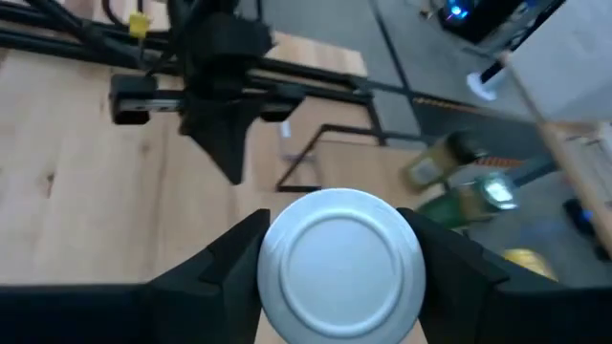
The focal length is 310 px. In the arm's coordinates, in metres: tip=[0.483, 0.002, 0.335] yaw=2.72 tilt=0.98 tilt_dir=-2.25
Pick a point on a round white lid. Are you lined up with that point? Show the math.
Round white lid: at (339, 229)
Spot straight below the gripper: (334, 223)
Offset right in the image ≈ -0.010 m
Offset up in the image ≈ -0.013 m
Image right, in the arm's axes = (cos(yaw), sin(yaw)) = (cos(2.72), sin(2.72)) = (-0.912, 0.409)
Image up, in the arm's axes = (-sin(yaw), cos(yaw)) = (-0.409, -0.912)
Move = offset right × image right + offset up × image up = -0.010 × (-0.912, 0.409) + (-0.013) × (-0.409, -0.912) = (0.014, 0.008) m
New position = tip + move = (0.483, 0.002) + (0.014, 0.008) = (0.497, 0.010) m
Distance to move = √(0.014² + 0.008²) = 0.016 m
Lined up (within 0.02 m)? 0.016 < 0.02, so yes
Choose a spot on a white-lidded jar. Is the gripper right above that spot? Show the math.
White-lidded jar: at (339, 263)
Spot straight below the gripper: (334, 223)
Offset right in the image ≈ -0.008 m
Offset up in the image ≈ -0.021 m
Image right, in the arm's axes = (cos(yaw), sin(yaw)) = (cos(2.72), sin(2.72)) = (-0.912, 0.409)
Image up, in the arm's axes = (-sin(yaw), cos(yaw)) = (-0.409, -0.912)
Move = offset right × image right + offset up × image up = -0.008 × (-0.912, 0.409) + (-0.021) × (-0.409, -0.912) = (0.016, 0.016) m
New position = tip + move = (0.483, 0.002) + (0.016, 0.016) = (0.499, 0.018) m
Distance to move = √(0.016² + 0.016²) = 0.023 m
Lined up (within 0.02 m)? 0.023 ≥ 0.02, so no
